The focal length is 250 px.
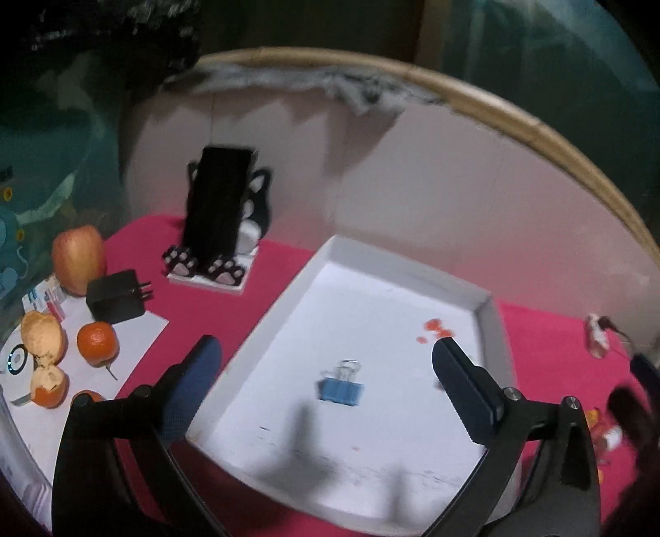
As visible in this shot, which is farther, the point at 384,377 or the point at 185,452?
the point at 384,377

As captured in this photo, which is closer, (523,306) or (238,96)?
(238,96)

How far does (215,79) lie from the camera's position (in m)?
0.252

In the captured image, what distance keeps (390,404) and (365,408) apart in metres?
0.025

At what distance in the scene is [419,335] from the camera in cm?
28.3

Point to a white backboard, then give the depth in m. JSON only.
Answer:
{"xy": [453, 186], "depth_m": 0.297}

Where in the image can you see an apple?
(78, 257)

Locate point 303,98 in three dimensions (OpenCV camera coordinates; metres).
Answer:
(-0.029, -0.216, 0.267)

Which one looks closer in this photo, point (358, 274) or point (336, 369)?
point (336, 369)

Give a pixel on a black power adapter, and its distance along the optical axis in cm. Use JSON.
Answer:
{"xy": [117, 297], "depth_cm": 19.4}

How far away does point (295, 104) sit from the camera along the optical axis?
27.3 cm

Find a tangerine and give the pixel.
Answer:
(96, 343)

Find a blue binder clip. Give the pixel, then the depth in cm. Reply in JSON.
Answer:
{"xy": [342, 390], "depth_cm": 20.0}

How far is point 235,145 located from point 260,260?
0.169 meters

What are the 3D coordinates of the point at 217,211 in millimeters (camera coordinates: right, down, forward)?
(-129, -71, 277)

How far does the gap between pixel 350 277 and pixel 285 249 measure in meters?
0.104

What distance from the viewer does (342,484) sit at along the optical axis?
0.141 meters

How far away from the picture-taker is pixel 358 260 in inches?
14.02

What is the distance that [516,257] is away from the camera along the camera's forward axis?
12.97 inches

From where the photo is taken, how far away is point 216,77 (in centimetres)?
25.1

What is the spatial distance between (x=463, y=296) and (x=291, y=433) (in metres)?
0.288

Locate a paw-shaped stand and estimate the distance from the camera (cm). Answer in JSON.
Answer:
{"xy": [225, 271], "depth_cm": 26.5}

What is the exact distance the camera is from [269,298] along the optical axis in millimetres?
291
